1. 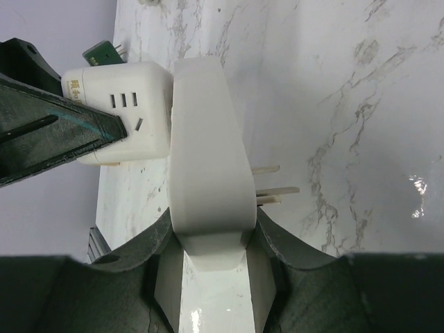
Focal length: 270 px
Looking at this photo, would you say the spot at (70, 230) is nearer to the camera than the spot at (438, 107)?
No.
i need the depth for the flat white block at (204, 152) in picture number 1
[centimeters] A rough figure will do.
11
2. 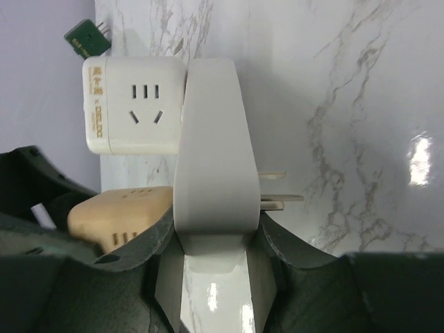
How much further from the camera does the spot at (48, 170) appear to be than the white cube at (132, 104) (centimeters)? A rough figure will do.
8
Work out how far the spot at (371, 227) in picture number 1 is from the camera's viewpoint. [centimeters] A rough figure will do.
13
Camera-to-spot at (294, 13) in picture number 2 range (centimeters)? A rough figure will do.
15
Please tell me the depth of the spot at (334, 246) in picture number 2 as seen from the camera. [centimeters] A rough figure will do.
14
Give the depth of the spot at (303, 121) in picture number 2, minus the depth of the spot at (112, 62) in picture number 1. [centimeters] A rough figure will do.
-38
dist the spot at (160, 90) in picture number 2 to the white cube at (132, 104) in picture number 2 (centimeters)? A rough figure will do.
2
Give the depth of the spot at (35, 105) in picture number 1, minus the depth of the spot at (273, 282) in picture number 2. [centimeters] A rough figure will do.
7
